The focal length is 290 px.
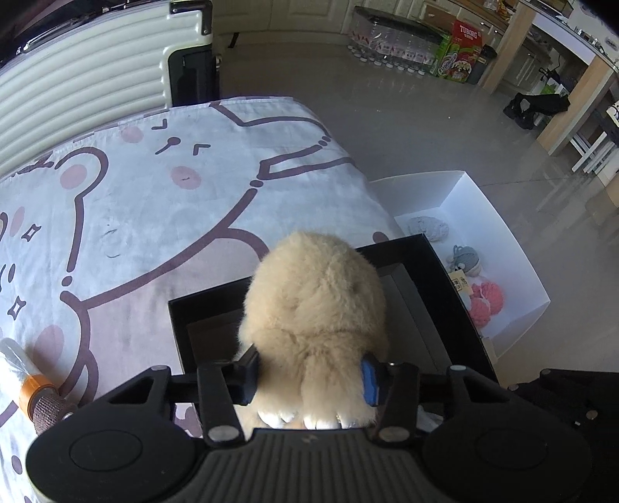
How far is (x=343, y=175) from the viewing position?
1.096 ft

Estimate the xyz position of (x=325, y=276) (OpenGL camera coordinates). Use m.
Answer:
(0.008, 0.002, -0.145)

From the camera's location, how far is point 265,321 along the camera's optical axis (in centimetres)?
14.4

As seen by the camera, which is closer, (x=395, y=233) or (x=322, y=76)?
(x=395, y=233)

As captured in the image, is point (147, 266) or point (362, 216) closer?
point (147, 266)

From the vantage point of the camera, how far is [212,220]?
27.4 centimetres

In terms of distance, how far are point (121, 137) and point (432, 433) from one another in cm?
45.2

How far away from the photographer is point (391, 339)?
25.0 centimetres

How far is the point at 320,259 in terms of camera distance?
148 mm

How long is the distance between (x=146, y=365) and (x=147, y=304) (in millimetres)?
54

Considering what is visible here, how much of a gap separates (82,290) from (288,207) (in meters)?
0.229

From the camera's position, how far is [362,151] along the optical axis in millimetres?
641

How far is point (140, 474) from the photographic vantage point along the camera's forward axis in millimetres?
43

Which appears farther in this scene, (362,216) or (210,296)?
(362,216)

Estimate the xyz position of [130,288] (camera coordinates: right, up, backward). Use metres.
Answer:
(-0.162, -0.007, -0.228)

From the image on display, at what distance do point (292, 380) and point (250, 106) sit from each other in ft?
1.313

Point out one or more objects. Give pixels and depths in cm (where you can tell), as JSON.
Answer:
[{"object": "white tray", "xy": [496, 219], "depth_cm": 45.8}, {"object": "bear-print cloth", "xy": [154, 193], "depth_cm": 27.8}, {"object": "fluffy beige plush toy", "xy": [313, 305], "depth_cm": 14.0}, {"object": "open black box", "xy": [205, 305], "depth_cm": 18.4}, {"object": "orange band", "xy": [31, 383]}, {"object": "ribbed suitcase", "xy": [96, 65]}]

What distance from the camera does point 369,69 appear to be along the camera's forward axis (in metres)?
0.952
